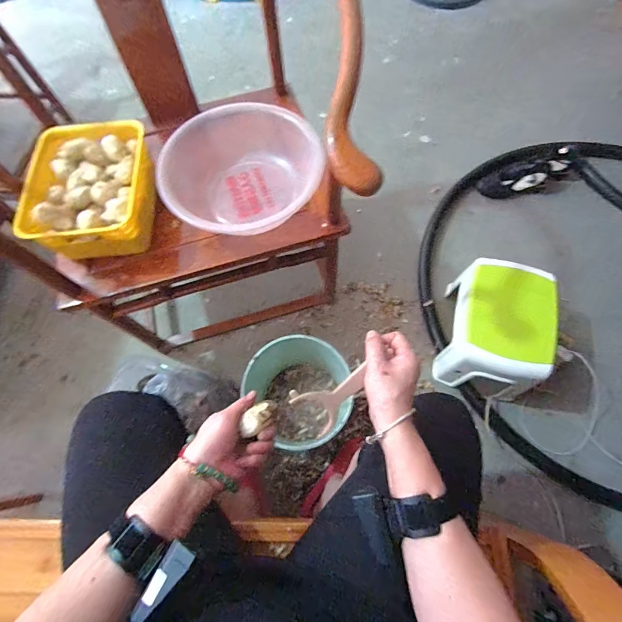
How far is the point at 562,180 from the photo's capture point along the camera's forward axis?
1128mm

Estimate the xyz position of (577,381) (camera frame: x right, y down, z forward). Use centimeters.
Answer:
(68.8, 18.3, 88.0)

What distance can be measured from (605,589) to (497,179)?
1117 millimetres

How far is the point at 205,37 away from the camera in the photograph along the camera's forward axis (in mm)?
1367

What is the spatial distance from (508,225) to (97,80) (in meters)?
1.727

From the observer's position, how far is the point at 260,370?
75.7 cm

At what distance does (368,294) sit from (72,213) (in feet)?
2.492

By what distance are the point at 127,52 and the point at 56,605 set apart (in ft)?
2.898

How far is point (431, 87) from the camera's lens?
4.355 ft

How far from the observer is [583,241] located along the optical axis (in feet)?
3.701

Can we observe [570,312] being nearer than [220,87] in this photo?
Yes

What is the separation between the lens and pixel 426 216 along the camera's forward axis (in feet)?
3.623

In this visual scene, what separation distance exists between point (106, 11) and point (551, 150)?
1259 mm

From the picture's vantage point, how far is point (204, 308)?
1068mm

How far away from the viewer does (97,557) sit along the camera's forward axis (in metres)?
0.322

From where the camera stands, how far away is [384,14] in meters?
1.642

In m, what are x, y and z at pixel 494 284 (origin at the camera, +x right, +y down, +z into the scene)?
(0.441, -0.064, 0.817)

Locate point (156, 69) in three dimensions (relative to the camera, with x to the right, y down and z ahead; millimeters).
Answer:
(-331, -515, 726)

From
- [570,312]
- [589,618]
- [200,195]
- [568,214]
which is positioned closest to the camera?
[589,618]

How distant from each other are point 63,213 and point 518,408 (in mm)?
1130

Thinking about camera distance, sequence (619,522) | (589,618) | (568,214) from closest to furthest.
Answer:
(589,618) → (619,522) → (568,214)

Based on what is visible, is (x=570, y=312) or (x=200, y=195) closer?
(x=200, y=195)

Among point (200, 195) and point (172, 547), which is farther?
point (200, 195)
